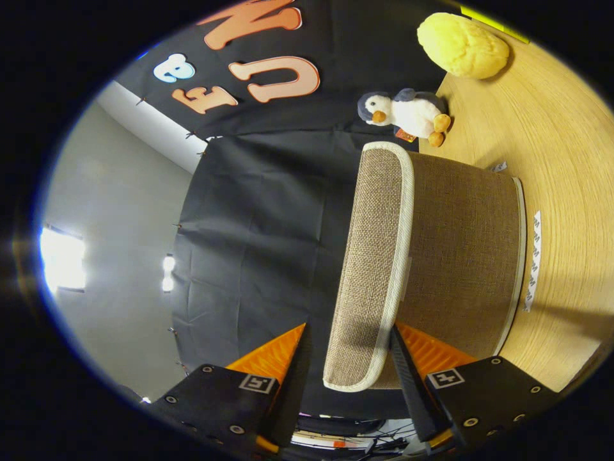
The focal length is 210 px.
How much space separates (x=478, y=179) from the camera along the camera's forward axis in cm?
14.7

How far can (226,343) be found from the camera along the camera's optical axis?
37.15 inches

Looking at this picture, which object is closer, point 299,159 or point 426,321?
point 426,321

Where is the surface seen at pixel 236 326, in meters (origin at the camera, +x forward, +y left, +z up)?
(0.947, 0.389, -0.551)

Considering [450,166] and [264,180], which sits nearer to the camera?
[450,166]

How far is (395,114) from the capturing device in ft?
1.260

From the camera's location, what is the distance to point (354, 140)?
939 mm

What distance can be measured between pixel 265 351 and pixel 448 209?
0.587 feet

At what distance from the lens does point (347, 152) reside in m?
0.976

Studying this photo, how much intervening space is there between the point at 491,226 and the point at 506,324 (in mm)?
122

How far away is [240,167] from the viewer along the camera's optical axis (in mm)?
1162

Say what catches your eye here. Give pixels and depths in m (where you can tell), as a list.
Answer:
- box [465, 256]: 0.140 m
- plush penguin [409, 113]: 0.359 m
- wooden table [579, 192]
- white strip [536, 260]

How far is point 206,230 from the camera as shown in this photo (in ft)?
3.655

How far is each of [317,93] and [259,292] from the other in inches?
41.15

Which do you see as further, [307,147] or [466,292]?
[307,147]

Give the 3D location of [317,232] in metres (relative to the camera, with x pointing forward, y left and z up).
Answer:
(0.955, -0.047, -0.008)

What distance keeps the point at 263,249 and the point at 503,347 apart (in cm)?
98.1

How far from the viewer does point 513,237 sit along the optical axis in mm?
131
